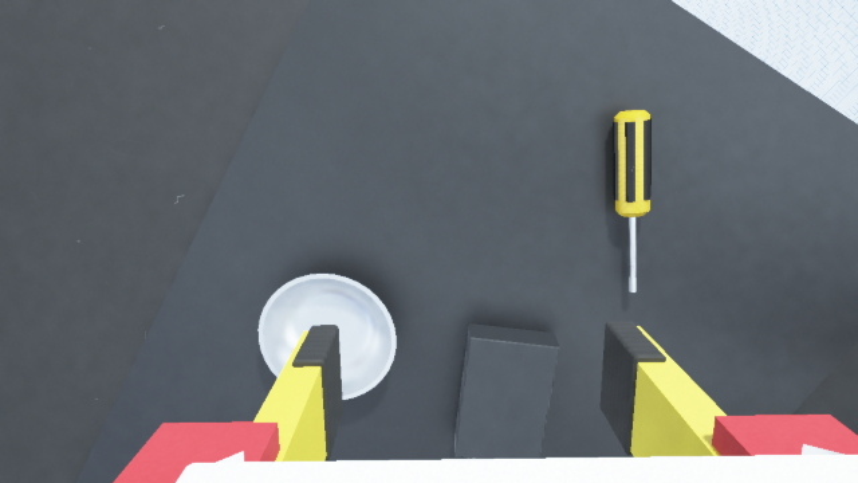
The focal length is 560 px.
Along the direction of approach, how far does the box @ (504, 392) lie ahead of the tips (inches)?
About 8.1 in.
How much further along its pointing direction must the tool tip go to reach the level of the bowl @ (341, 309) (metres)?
0.226 m from the fingertips.
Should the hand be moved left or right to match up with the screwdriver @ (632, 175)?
Right for the screwdriver @ (632, 175).
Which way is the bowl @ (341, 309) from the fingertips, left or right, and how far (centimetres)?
Looks like 6.8 cm to the left.
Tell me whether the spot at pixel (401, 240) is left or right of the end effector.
Pretty sure it's left.
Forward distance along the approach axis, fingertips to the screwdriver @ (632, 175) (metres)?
0.197 m or so.
